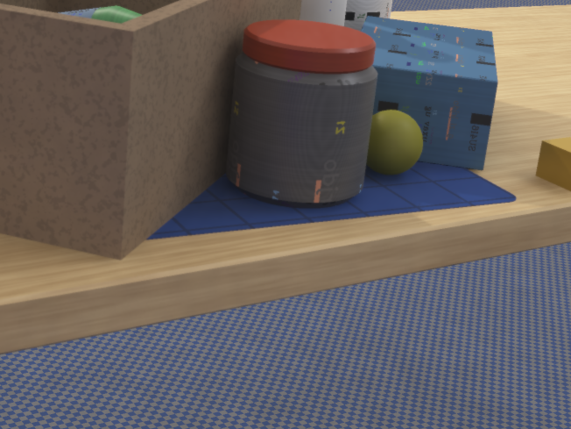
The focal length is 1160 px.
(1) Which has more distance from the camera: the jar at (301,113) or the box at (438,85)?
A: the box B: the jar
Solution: A
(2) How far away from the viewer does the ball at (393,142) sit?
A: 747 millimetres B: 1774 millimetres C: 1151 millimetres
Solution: A
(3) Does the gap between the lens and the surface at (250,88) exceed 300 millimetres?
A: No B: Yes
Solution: B
